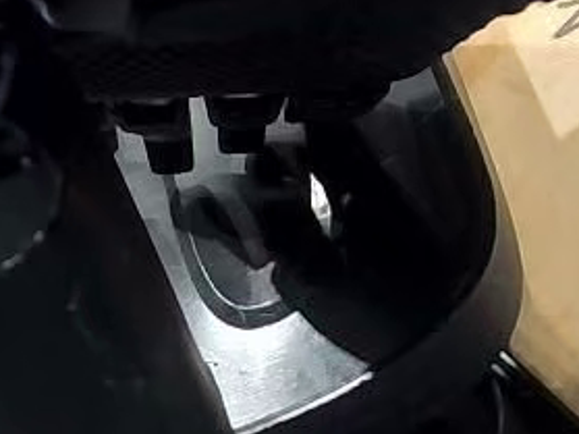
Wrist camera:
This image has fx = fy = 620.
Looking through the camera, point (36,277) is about 49 mm away.
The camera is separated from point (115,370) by 55 mm.
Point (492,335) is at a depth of 115 mm.
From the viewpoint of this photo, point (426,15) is 62 mm away.
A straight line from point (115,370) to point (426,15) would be 42 mm long.
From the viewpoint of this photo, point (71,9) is 53 mm away.
